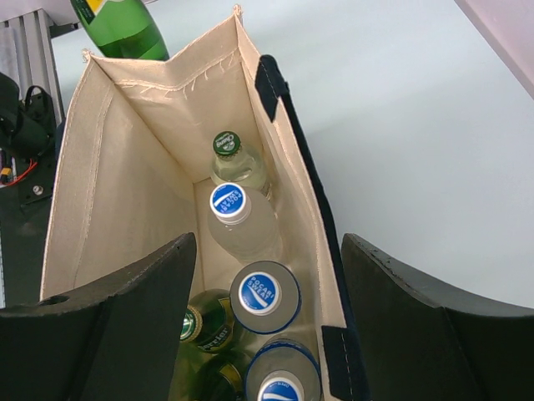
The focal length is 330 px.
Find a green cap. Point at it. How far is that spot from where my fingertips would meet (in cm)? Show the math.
Where the fingertips would meet: pixel (268, 239), depth ≈ 14.9 cm
Green cap: pixel (227, 142), depth ≈ 31.8 cm
Forward = object depth − fingertip depth = 31.8 − 14.9 = 16.9 cm
Right of the fingertips ≈ -4.1 cm
Down from the fingertips ≈ -7.5 cm
Total distance = √(forward² + right² + down²) = √(16.9² + (-4.1)² + (-7.5)²) = 18.9 cm
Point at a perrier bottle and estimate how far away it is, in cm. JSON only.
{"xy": [210, 327], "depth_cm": 29.1}
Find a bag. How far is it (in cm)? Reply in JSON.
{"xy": [134, 185], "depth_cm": 29.8}
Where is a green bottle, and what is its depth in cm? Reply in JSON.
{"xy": [121, 27], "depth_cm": 34.0}
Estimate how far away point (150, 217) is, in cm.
32.4
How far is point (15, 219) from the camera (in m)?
0.493
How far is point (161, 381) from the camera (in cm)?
10.5
